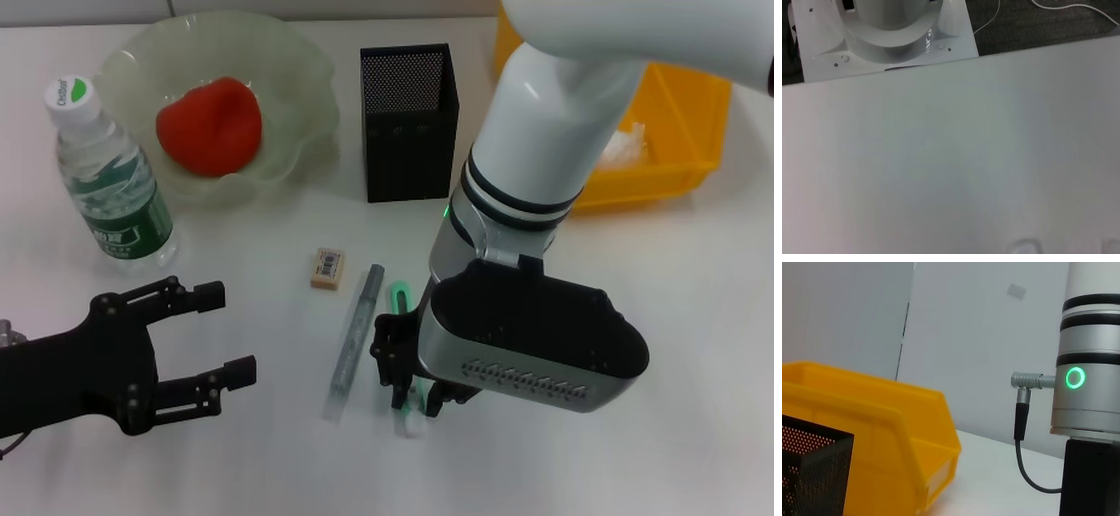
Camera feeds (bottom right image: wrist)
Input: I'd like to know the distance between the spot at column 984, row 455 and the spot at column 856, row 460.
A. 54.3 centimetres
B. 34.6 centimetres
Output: B. 34.6 centimetres
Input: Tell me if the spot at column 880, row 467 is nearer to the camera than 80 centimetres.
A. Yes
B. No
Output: A. Yes
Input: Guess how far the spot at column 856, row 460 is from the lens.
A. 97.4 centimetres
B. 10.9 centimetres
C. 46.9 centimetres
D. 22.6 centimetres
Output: C. 46.9 centimetres
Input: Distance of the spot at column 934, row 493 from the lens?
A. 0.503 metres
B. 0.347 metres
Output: A. 0.503 metres
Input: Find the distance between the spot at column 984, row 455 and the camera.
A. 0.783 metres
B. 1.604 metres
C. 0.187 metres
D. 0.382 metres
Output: A. 0.783 metres
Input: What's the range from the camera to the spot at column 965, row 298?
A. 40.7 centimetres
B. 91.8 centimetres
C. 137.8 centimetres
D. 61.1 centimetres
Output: B. 91.8 centimetres
